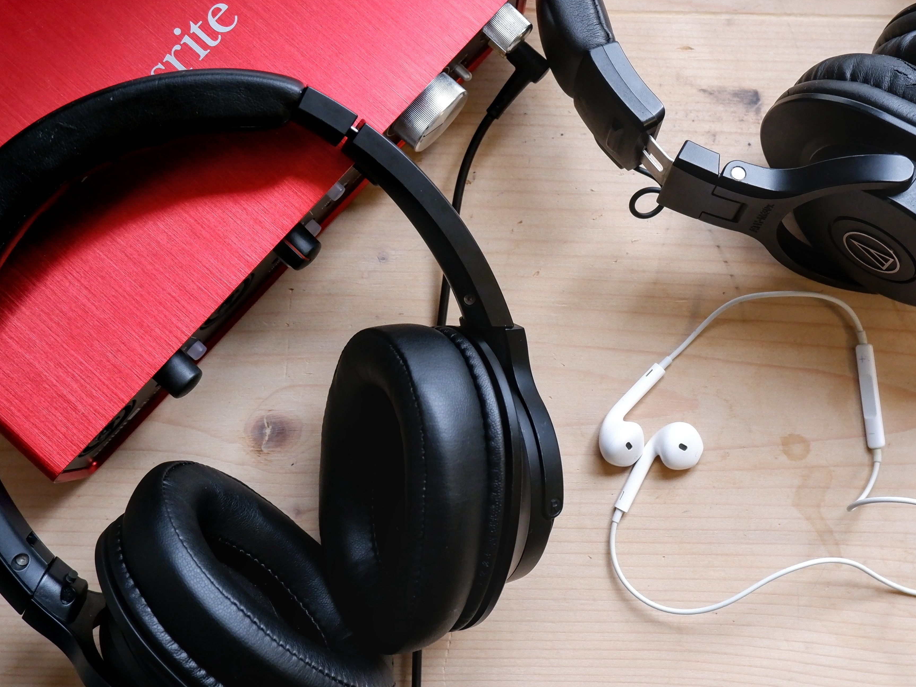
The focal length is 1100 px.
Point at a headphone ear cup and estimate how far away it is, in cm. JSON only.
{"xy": [408, 488], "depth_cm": 27.9}
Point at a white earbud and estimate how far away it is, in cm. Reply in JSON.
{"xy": [620, 428], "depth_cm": 35.0}
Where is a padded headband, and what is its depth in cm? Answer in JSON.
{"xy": [28, 195], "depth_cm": 29.1}
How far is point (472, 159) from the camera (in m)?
0.369
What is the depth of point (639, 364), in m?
0.363
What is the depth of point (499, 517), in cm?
28.0
